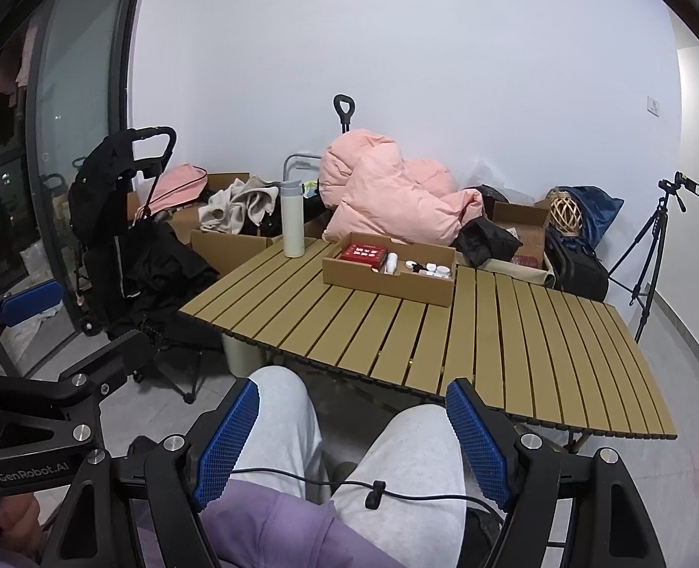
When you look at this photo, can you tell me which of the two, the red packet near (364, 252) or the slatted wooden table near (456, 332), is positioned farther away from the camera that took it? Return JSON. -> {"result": "red packet"}
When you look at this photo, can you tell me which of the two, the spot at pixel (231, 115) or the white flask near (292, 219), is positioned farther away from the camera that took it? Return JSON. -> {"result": "spot at pixel (231, 115)"}
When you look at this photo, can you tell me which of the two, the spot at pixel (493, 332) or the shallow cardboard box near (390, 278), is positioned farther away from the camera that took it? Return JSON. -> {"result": "shallow cardboard box near (390, 278)"}
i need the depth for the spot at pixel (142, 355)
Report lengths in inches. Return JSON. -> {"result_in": 4.5}
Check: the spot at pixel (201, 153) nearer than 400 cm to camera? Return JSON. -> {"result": true}
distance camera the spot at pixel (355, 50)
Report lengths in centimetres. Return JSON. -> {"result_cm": 109.9}
